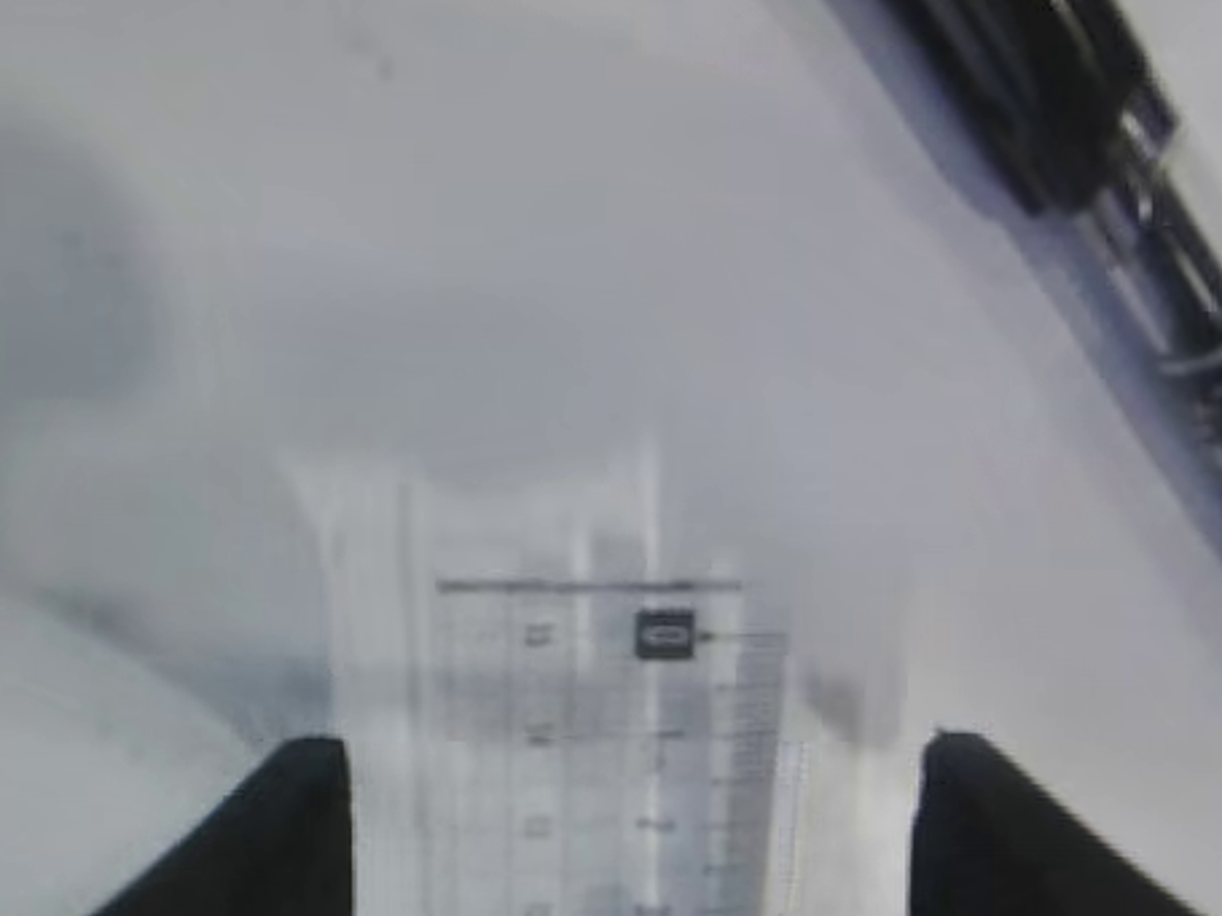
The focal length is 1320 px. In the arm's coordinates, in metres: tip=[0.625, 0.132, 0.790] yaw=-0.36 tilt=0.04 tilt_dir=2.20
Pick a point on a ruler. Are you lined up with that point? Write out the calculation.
Ruler: pixel (608, 796)
Where the gripper would land: (637, 747)
Offset right in the image ≈ -0.003 m
Offset up in the image ≈ -0.006 m
Image right, in the arm's axes = (cos(yaw), sin(yaw)) = (cos(-0.36), sin(-0.36)) = (0.936, -0.352)
Image up, in the arm's axes = (-sin(yaw), cos(yaw)) = (0.352, 0.936)
Move = offset right × image right + offset up × image up = -0.003 × (0.936, -0.352) + (-0.006) × (0.352, 0.936) = (-0.005, -0.005) m
Goal = tip + move = (0.625, 0.132) + (-0.005, -0.005) = (0.620, 0.127) m
Length of the move = √((-0.005)² + (-0.005)²) = 0.007 m
Lined up (within 0.02 m)? 0.007 < 0.02, so yes
